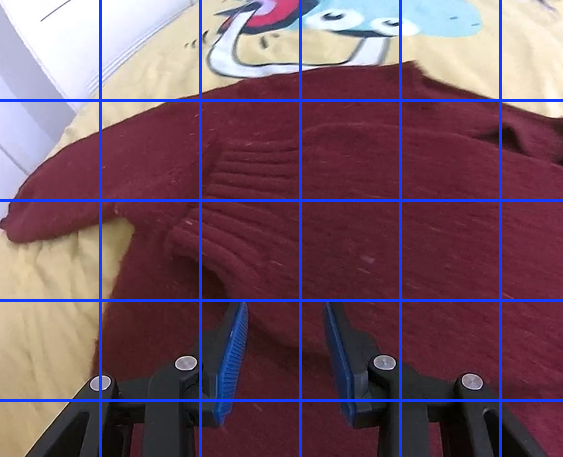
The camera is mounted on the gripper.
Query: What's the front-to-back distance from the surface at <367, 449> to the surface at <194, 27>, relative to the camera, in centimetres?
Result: 36.1
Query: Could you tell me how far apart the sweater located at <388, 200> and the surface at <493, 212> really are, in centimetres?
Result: 6.9
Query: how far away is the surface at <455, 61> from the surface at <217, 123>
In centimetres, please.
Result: 25.6
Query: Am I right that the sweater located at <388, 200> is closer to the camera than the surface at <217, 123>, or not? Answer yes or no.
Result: yes
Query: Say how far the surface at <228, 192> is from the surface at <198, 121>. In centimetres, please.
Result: 9.8
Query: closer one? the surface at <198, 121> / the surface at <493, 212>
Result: surface at <493, 212>
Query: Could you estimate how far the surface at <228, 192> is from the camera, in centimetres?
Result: 19.4
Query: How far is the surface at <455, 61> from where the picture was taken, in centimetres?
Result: 23.3
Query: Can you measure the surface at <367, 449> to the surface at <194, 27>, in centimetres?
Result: 65.8
